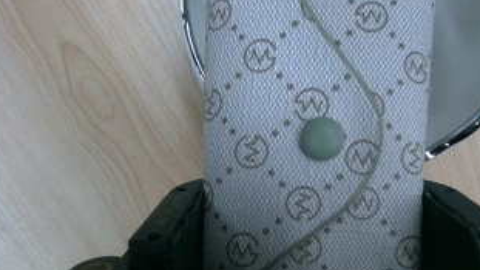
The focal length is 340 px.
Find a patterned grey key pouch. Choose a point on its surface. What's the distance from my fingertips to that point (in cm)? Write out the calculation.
Where the fingertips would meet: at (306, 199), depth ~ 11.2 cm
Patterned grey key pouch: at (318, 59), depth ~ 8.1 cm
Forward = object depth - fingertip depth = 8.1 - 11.2 = -3.1 cm
Right of the fingertips ~ 0.0 cm
Down from the fingertips ~ -3.6 cm
Total distance = sqrt(forward**2 + right**2 + down**2) = sqrt((-3.1)**2 + 0.0**2 + (-3.6)**2) = 4.8 cm
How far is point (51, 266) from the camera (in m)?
0.192
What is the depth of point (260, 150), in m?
0.082
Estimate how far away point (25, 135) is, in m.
0.180
